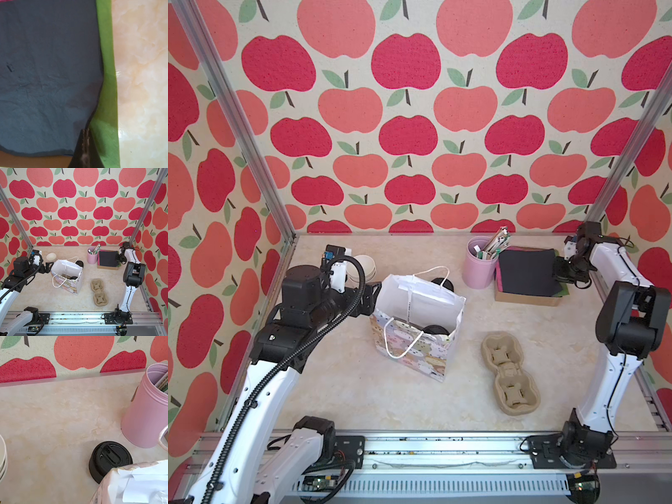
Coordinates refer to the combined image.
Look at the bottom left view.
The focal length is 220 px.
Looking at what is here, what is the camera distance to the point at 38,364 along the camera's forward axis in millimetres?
618

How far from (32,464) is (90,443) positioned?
14.3 centimetres

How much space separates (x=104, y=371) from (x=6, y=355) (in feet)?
1.06

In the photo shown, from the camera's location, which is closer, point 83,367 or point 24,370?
point 24,370

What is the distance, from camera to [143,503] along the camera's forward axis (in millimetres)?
214

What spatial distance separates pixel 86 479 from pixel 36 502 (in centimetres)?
11.3

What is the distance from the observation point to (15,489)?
0.41 meters

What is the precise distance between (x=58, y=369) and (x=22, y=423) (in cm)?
21.8

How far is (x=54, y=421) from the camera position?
535 mm

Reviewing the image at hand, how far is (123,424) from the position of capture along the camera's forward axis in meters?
0.56

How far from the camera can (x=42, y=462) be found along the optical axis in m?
0.46

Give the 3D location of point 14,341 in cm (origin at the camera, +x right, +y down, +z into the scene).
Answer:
(-17.3, -18.0, 54.5)

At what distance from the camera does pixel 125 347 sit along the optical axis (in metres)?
0.71

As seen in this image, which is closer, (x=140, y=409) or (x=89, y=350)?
(x=140, y=409)

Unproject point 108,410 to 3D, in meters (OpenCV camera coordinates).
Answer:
(0.066, -0.023, 0.601)

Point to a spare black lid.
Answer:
(109,457)

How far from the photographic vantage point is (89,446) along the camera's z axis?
20.11 inches

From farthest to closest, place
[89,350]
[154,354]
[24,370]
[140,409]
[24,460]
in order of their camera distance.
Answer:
[154,354]
[89,350]
[24,370]
[140,409]
[24,460]
